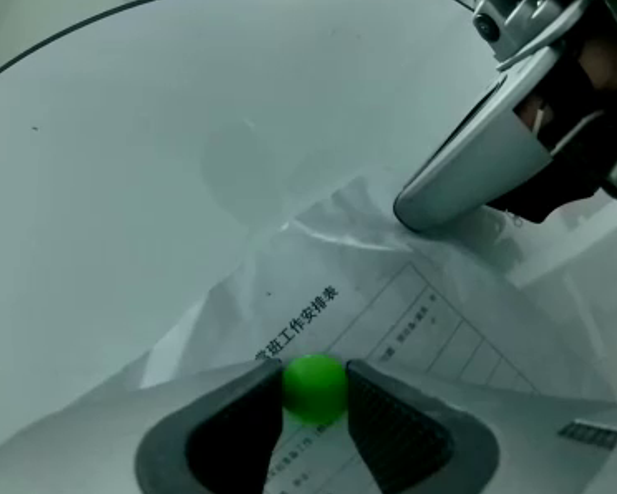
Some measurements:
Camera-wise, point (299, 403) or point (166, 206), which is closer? point (299, 403)
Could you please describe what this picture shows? A gripper's dark-padded jaws hold a small bright green ball in front of a printed sheet of paper on a smooth pale surface, with another grey and black device touching the sheet at the upper right.
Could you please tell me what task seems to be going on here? The gripper seems to be placing a green ball on, or removing it from, a printed sheet on a pale surface.
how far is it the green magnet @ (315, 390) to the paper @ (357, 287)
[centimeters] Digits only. 5.0
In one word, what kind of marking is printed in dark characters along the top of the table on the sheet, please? Text
